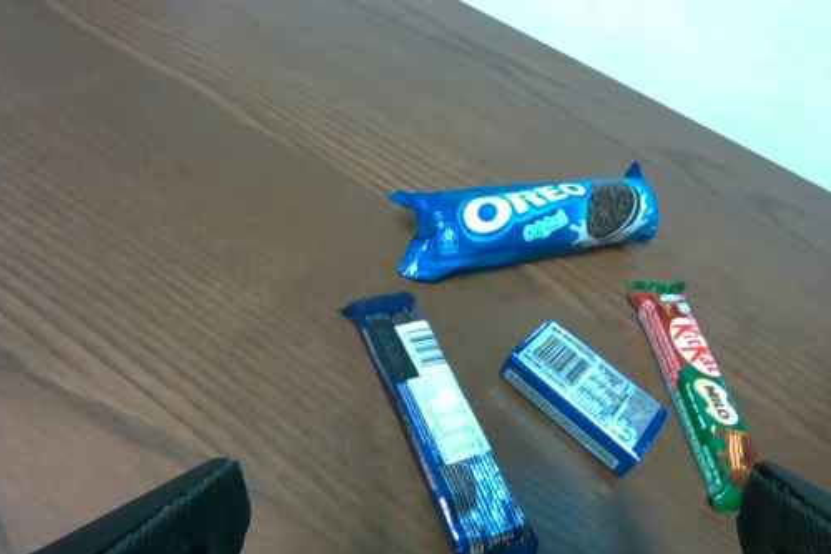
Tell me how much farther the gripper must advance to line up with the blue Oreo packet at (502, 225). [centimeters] 21.7 cm.
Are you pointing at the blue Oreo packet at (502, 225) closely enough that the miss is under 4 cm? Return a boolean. True
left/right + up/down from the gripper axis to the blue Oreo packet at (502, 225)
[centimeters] Right 0.7 cm, down 2.2 cm.
